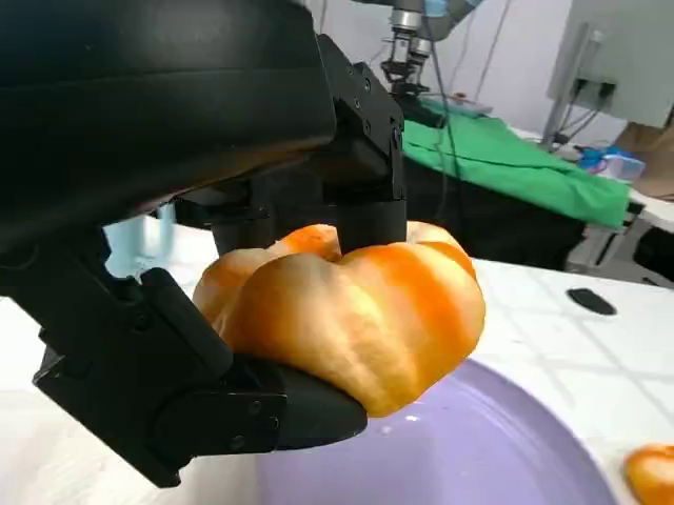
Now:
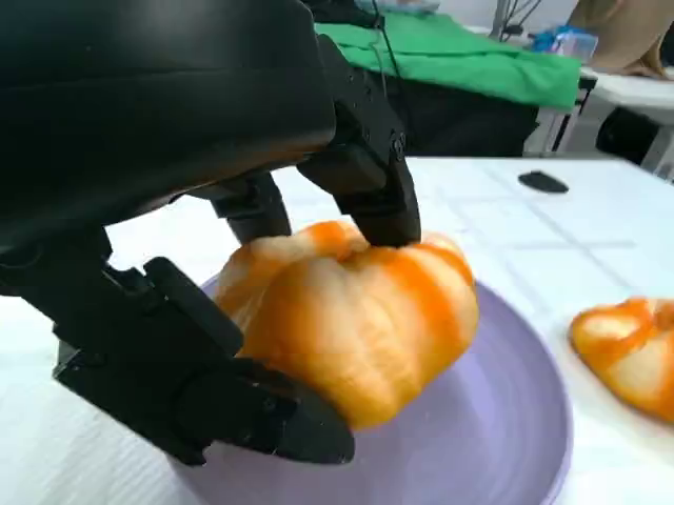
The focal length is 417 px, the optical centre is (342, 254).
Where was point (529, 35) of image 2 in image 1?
[575, 147]
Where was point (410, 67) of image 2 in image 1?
[470, 171]
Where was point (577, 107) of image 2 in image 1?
[624, 228]
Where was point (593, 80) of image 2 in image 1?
[641, 206]
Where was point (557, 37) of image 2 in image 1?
[605, 156]
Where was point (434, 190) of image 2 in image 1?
[488, 295]
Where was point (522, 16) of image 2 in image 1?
[572, 131]
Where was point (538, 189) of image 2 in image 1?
[587, 308]
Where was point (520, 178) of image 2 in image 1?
[570, 293]
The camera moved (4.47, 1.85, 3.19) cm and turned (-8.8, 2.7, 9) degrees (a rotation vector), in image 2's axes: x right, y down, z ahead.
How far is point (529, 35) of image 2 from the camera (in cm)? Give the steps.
In image 1: (575, 147)
Lens distortion: small
With the camera's turn undone = (575, 147) rotated by (8.8, -2.7, -9) degrees = (538, 43)
Parallax in x = 538 - 529 = 9 px, too small to triangulate
Depth by eye ≈ 136.8 cm
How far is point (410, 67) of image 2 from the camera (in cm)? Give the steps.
In image 1: (470, 171)
Lens distortion: small
With the camera's turn undone = (470, 171) rotated by (8.8, -2.7, -9) degrees = (434, 85)
Parallax in x = 434 - 410 = 24 px
Pixels from centre = 434 - 342 = 92 px
Depth = (focal length · move right - pixels from centre · move ahead) / parallax = (417 · 4.47 - 92 · 3.19) / 24 = (1863.99 - 293.48) / 24 = 1570.51 / 24 = 65.4 cm
